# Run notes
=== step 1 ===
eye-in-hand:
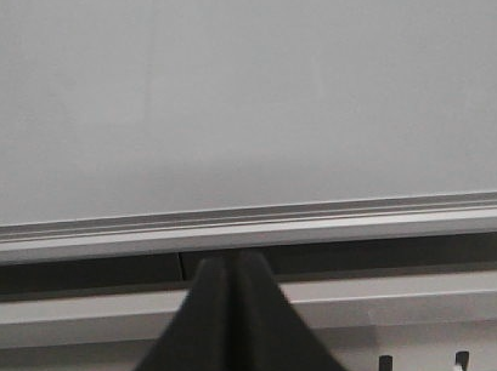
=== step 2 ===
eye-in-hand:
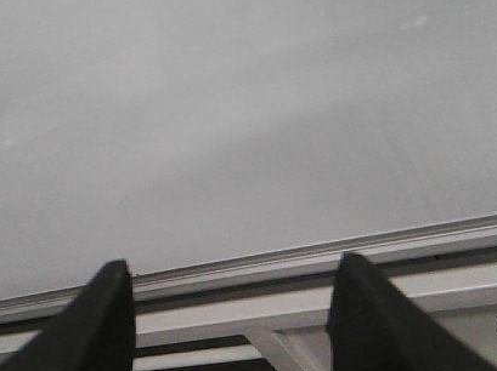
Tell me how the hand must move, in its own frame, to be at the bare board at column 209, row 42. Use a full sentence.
For the jaws to reach the bare board at column 209, row 42, they need to travel 0.9 centimetres to the left, 2.6 centimetres up and 12.5 centimetres forward.

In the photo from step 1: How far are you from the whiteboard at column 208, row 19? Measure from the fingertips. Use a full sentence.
From the fingertips, the distance to the whiteboard at column 208, row 19 comes to 13.5 centimetres.

